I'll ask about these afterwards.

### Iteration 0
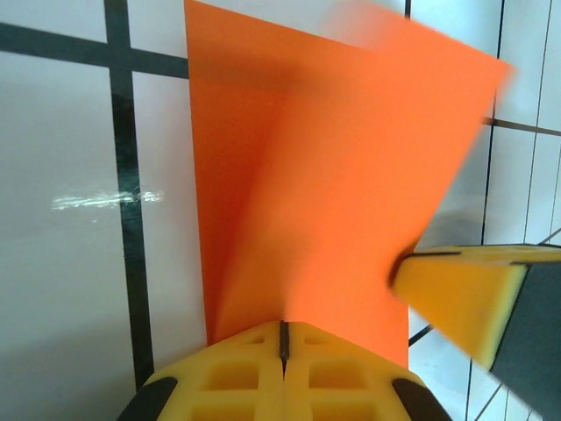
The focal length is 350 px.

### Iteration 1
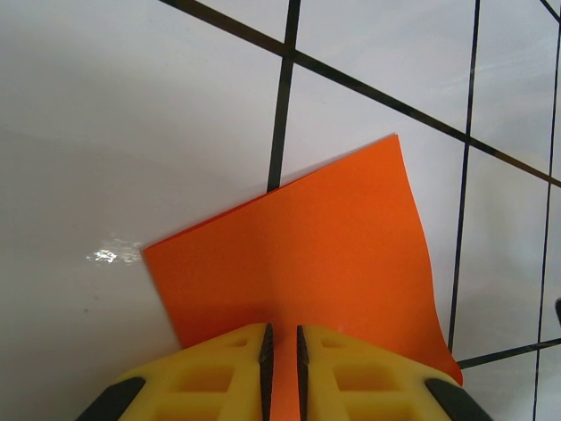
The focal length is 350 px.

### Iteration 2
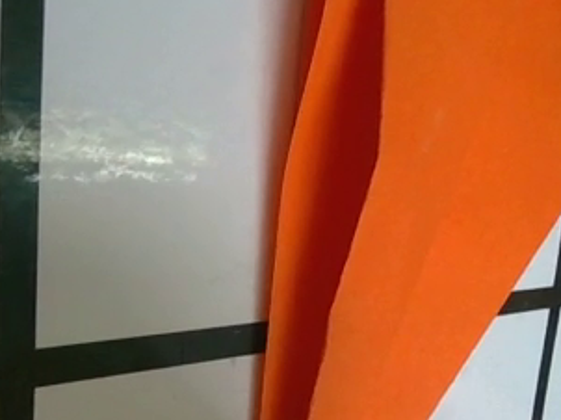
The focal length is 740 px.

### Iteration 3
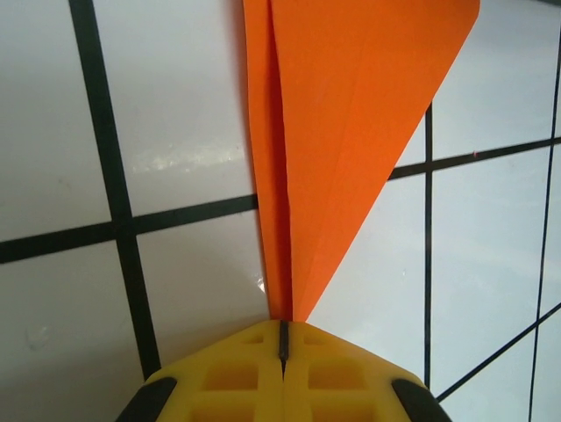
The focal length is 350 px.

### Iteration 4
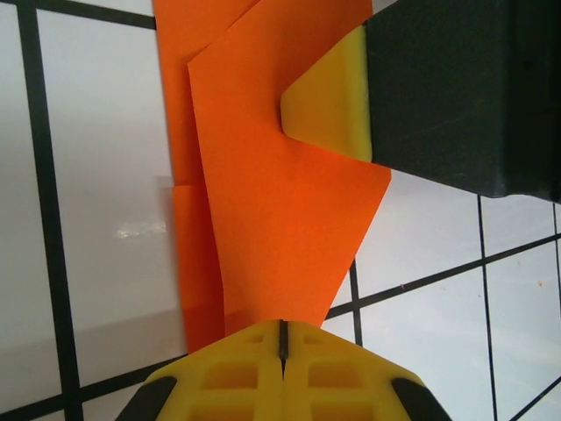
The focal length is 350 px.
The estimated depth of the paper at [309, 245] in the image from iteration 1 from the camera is 10.4 cm.
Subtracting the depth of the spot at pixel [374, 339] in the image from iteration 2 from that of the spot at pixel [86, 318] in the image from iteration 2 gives -2.6 cm.
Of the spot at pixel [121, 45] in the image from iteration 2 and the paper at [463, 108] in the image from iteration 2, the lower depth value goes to the spot at pixel [121, 45] in the image from iteration 2.
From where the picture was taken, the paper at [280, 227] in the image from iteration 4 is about 12.1 cm away.
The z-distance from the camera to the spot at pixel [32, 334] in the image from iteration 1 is 6.6 cm.
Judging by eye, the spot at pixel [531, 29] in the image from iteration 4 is 6.4 cm from the camera.
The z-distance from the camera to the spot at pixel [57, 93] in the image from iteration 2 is 6.9 cm.
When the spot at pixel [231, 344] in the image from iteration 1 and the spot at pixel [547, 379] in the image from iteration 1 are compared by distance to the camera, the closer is the spot at pixel [231, 344] in the image from iteration 1.
